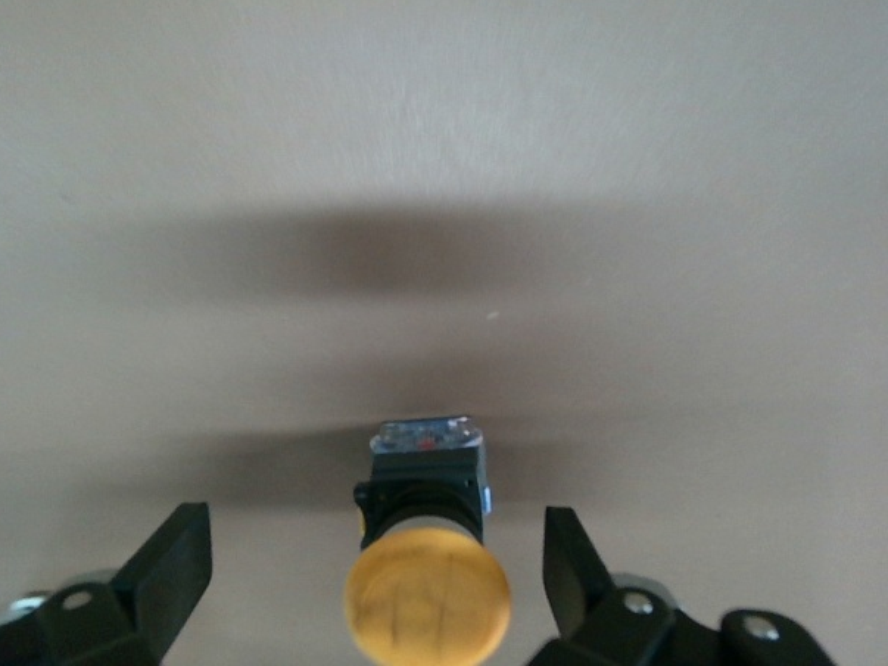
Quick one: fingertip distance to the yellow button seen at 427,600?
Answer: approx. 3.9 cm
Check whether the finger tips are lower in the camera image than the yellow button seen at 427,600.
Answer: no
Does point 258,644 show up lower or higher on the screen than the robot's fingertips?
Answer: lower
